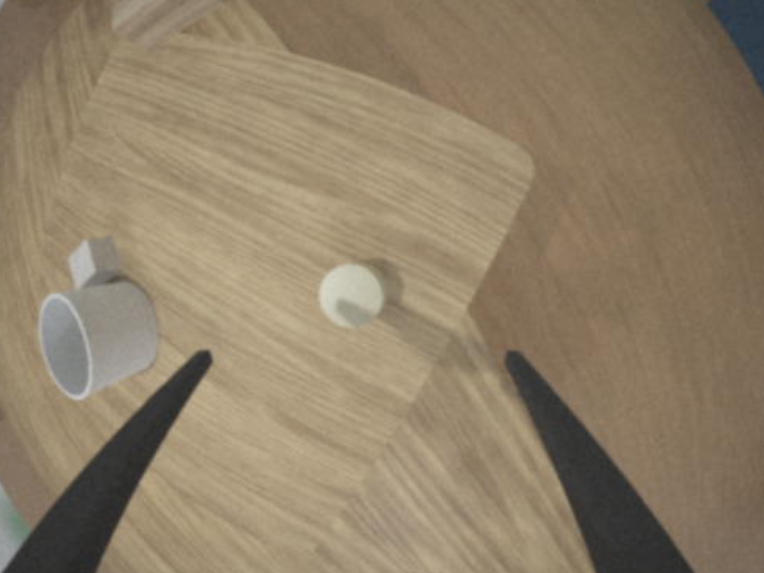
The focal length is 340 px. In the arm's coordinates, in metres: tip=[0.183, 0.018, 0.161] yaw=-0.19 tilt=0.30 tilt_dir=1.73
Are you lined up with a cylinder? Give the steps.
Cylinder: at (352, 294)
Spot straight below the gripper: (386, 306)
Offset right in the image ≈ -0.017 m
Offset up in the image ≈ 0.012 m
Image right, in the arm's axes = (cos(yaw), sin(yaw)) = (cos(-0.19), sin(-0.19)) = (0.982, -0.189)
Image up, in the arm's axes = (-sin(yaw), cos(yaw)) = (0.189, 0.982)
Move = offset right * image right + offset up * image up = -0.017 * (0.982, -0.189) + 0.012 * (0.189, 0.982) = (-0.014, 0.015) m
Target = tip + move = (0.183, 0.018) + (-0.014, 0.015) = (0.169, 0.033) m
Length of the move = sqrt((-0.014)^2 + 0.015^2) = 0.021 m
Lined up (within 0.02 m)? 0.021 >= 0.02, so no
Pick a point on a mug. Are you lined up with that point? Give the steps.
Mug: at (108, 337)
Spot straight below the gripper: (386, 306)
Offset right in the image ≈ -0.204 m
Offset up in the image ≈ -0.016 m
Image right, in the arm's axes = (cos(yaw), sin(yaw)) = (cos(-0.19), sin(-0.19)) = (0.982, -0.189)
Image up, in the arm's axes = (-sin(yaw), cos(yaw)) = (0.189, 0.982)
Move = offset right * image right + offset up * image up = -0.204 * (0.982, -0.189) + (-0.016) * (0.189, 0.982) = (-0.203, 0.023) m
Target = tip + move = (0.183, 0.018) + (-0.203, 0.023) = (-0.020, 0.041) m
Length of the move = sqrt((-0.203)^2 + 0.023^2) = 0.204 m
Lined up (within 0.02 m)? 0.204 >= 0.02, so no
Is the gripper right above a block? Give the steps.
Block: at (93, 262)
Spot straight below the gripper: (386, 306)
Offset right in the image ≈ -0.249 m
Offset up in the image ≈ 0.042 m
Image right, in the arm's axes = (cos(yaw), sin(yaw)) = (cos(-0.19), sin(-0.19)) = (0.982, -0.189)
Image up, in the arm's axes = (-sin(yaw), cos(yaw)) = (0.189, 0.982)
Move = offset right * image right + offset up * image up = -0.249 * (0.982, -0.189) + 0.042 * (0.189, 0.982) = (-0.237, 0.088) m
Target = tip + move = (0.183, 0.018) + (-0.237, 0.088) = (-0.054, 0.106) m
Length of the move = sqrt((-0.237)^2 + 0.088^2) = 0.253 m
Lined up (within 0.02 m)? 0.253 >= 0.02, so no
